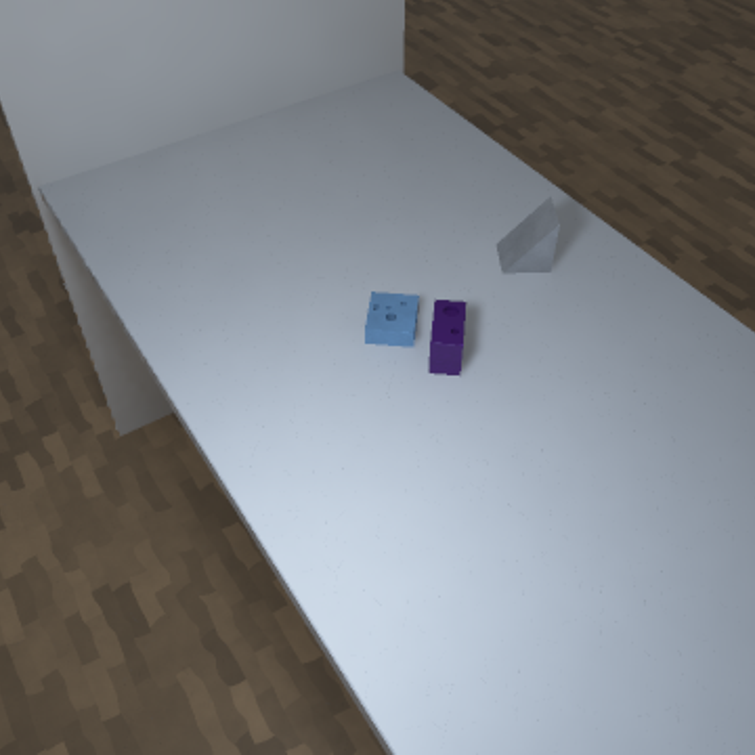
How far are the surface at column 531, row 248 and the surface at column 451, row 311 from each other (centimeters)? 18.2 centimeters
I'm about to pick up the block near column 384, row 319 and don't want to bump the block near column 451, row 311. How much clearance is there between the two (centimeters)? 2.3 centimeters
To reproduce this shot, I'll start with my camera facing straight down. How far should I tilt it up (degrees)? 42 deg
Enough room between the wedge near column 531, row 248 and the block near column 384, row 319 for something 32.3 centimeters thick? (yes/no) no
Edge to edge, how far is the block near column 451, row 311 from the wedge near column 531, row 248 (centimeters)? 13.9 centimeters
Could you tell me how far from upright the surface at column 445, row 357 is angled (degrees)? 0 deg
